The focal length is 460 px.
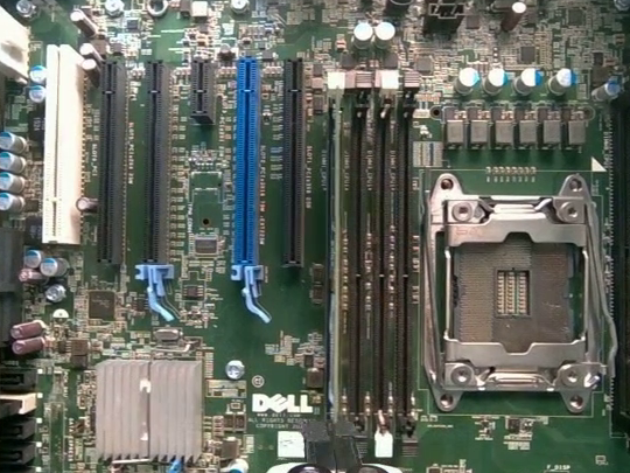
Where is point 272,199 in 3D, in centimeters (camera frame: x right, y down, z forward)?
(-1.9, -1.7, 20.9)

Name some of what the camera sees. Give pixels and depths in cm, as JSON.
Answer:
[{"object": "silver processor socket", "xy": [513, 289], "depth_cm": 20.1}, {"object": "green motherboard", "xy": [216, 324], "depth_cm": 20.4}]

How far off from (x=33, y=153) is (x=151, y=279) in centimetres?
8.6

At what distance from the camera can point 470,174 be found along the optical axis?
0.206 meters

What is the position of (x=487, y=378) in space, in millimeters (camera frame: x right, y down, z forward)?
(74, 61, 195)

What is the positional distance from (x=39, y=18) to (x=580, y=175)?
25.8 centimetres

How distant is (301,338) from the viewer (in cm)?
20.3

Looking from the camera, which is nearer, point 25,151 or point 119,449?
point 119,449

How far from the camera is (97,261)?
19.7 cm

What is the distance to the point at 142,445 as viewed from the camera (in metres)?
0.192

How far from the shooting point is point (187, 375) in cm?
19.4

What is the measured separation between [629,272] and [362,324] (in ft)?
0.389

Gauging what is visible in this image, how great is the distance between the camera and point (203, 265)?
206mm

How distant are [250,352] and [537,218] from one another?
0.450 feet

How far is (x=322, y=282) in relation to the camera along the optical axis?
20.5 centimetres

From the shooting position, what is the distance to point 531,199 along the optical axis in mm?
201
